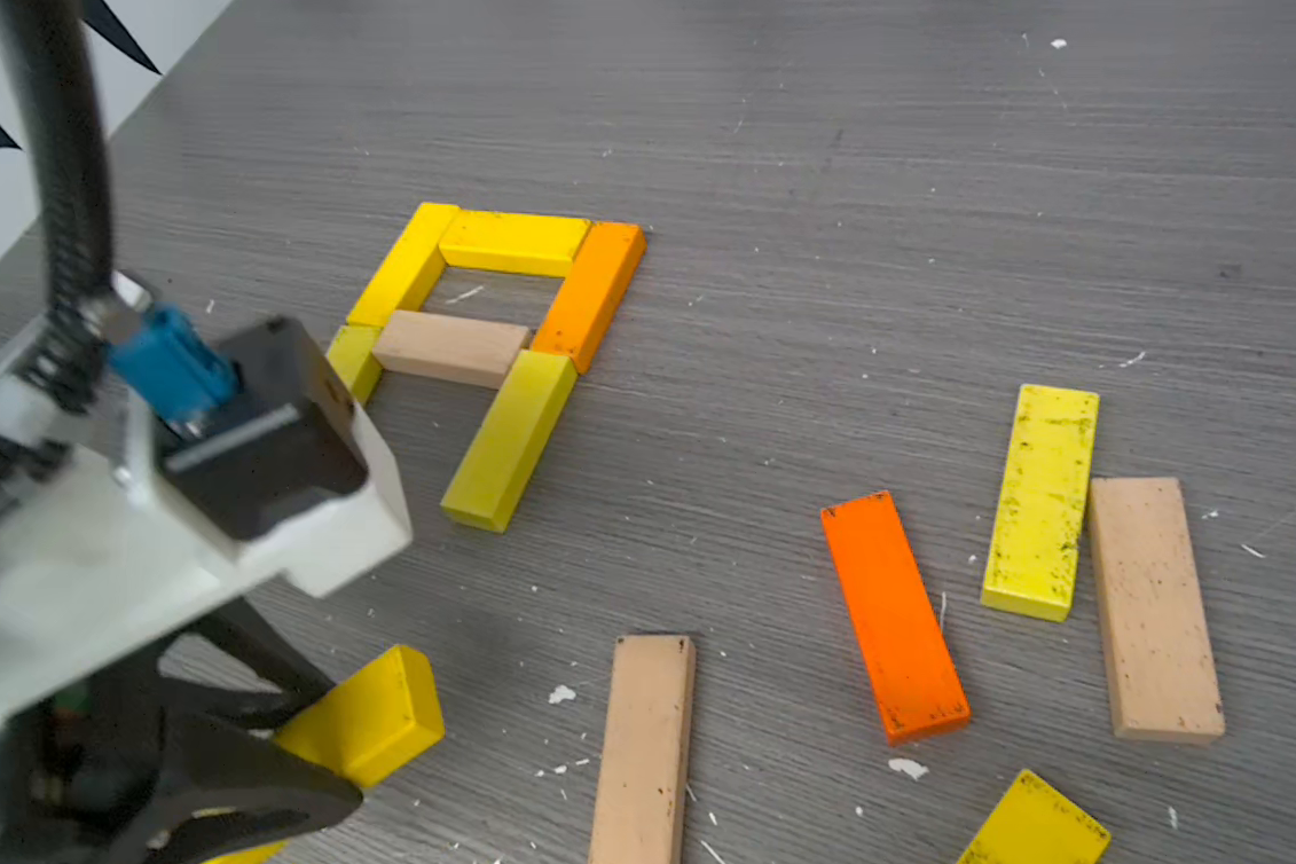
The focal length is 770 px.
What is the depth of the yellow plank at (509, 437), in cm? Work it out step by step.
Actual size ~ 8.8 cm
Edges: (469, 524), (550, 353)
Size in pixels = sqrt((550 - 469)**2 + (524 - 353)**2) = 189 px
Depth = focal length * actual size / size in pixels = 770 * 8.8 / 189 = 35.9 cm
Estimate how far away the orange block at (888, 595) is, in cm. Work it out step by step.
Actual size ~ 8.7 cm
Edges: (859, 498), (931, 734)
Size in pixels = sqrt((931 - 859)**2 + (734 - 498)**2) = 247 px
Depth = focal length * actual size / size in pixels = 770 * 8.7 / 247 = 27.1 cm
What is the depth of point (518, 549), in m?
0.35
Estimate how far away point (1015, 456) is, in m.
0.29
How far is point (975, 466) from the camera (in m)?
0.31
